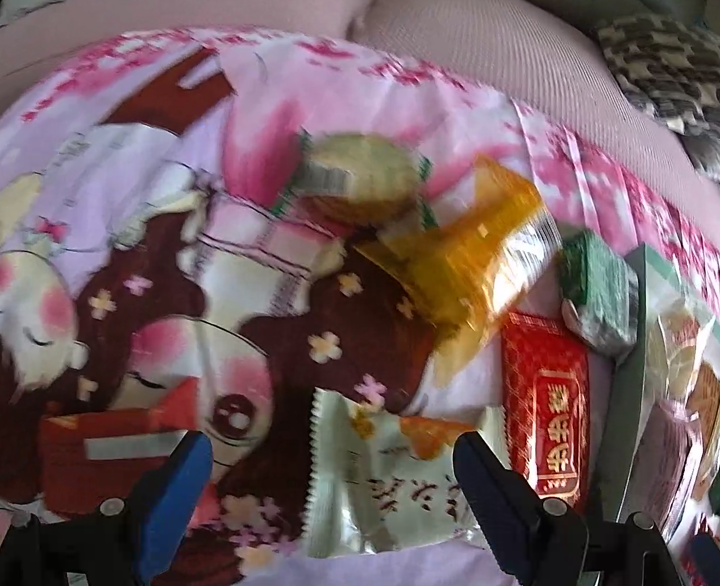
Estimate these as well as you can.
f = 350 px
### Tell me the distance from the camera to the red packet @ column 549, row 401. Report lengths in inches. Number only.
5.7

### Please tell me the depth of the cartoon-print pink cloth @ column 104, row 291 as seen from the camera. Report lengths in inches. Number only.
5.3

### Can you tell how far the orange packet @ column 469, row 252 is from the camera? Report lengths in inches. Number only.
4.9

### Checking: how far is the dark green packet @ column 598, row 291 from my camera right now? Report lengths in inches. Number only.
6.0

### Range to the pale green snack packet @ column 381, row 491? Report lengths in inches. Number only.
4.5

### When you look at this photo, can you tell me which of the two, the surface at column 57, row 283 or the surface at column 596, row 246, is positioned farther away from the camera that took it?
surface at column 596, row 246

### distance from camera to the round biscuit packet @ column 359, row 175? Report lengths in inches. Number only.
6.3

